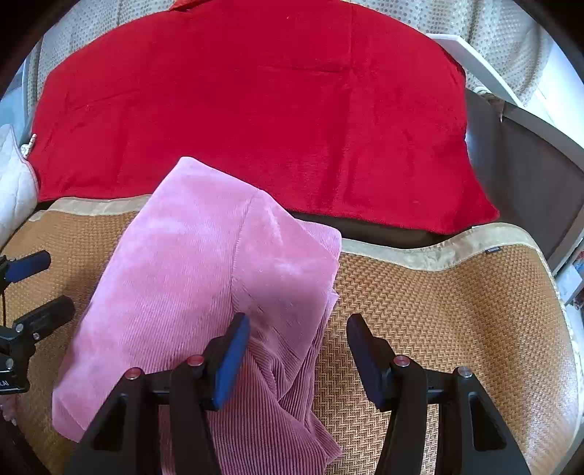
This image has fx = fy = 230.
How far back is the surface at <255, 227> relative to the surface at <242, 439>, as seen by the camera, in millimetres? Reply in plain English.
by 94 millimeters
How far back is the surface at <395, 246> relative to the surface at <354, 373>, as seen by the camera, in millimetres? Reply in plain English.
by 173 millimeters
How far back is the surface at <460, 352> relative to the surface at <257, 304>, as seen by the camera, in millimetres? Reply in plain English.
by 73 millimeters
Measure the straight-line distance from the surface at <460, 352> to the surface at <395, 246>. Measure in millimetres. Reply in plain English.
Straight line: 208 millimeters.
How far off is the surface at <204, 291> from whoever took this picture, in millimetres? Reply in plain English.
The depth is 138 millimeters.
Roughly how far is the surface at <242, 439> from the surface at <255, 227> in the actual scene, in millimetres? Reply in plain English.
It comes to 145 millimeters.
